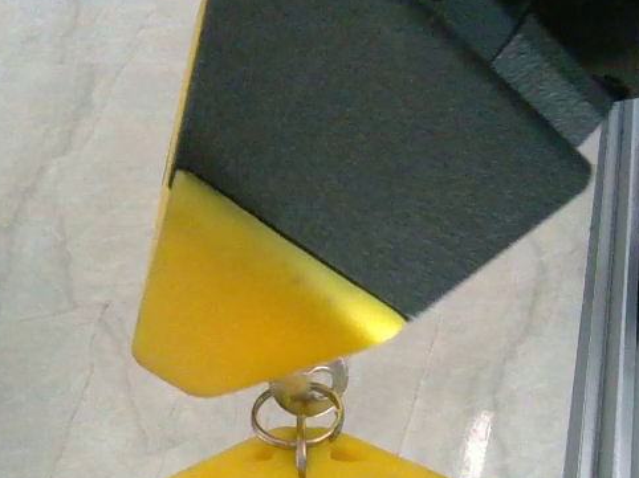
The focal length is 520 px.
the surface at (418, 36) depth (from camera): 6.1 cm.
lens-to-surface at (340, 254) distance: 6.3 cm.
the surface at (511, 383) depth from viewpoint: 31.8 cm.
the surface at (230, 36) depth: 5.6 cm.
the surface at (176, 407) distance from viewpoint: 27.4 cm.
